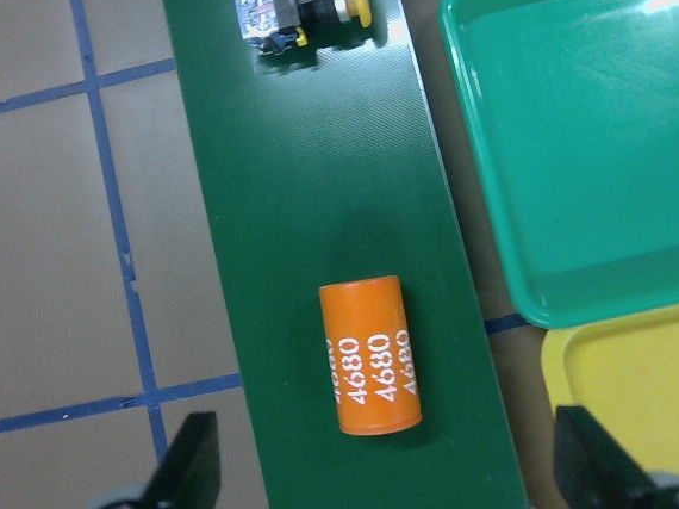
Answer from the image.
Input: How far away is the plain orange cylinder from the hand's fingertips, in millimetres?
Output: 142
